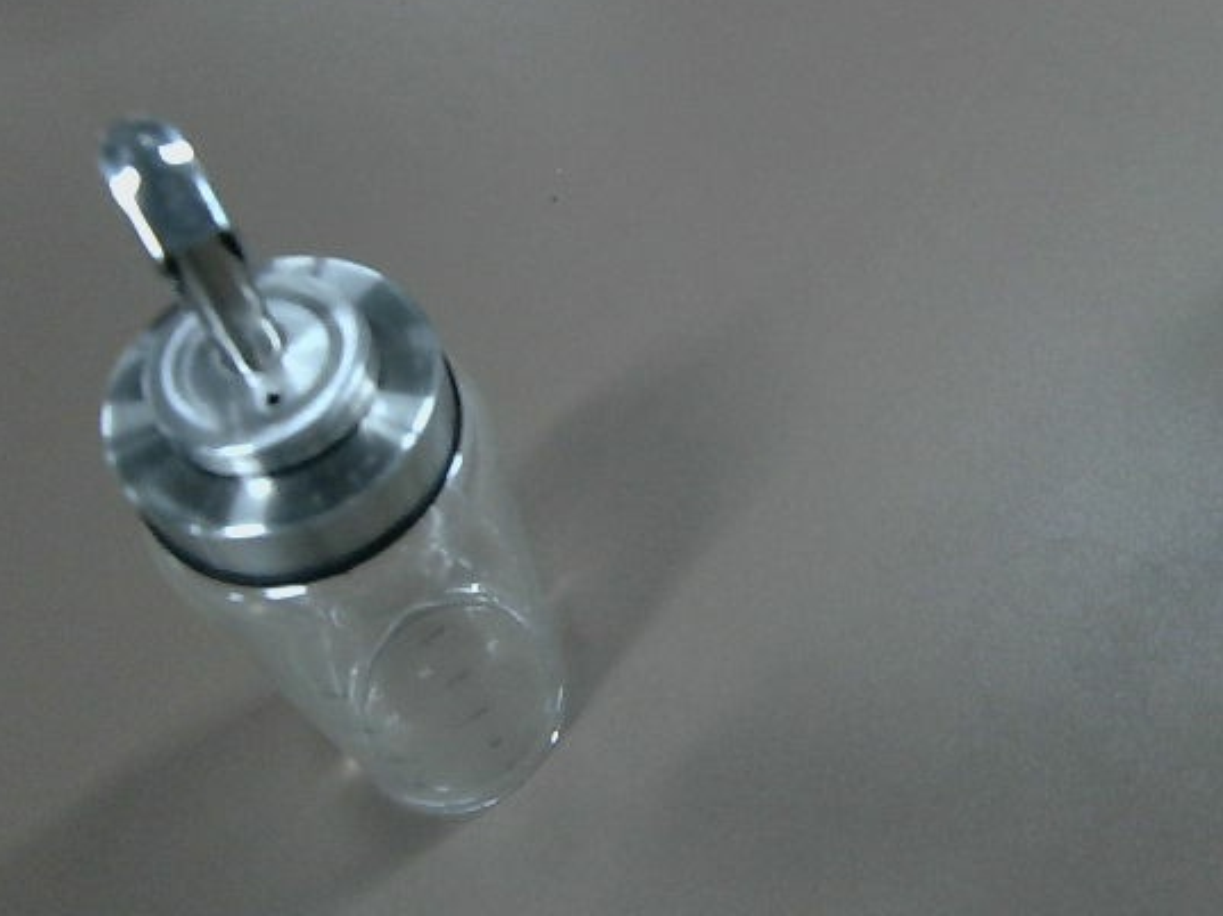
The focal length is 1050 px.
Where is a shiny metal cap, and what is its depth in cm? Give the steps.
Pixel: (283, 415)
Edge pixels: (123, 353), (439, 351)
Apparent size = √((439 - 123)² + (353 - 351)²) = 316 px
True size ≈ 4.8 cm
Depth = focal length · true size / apparent size = 1050 · 4.8 / 316 = 15.9 cm
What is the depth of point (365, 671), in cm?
18.5
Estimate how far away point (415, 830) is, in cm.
28.1
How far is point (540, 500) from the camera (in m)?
0.329
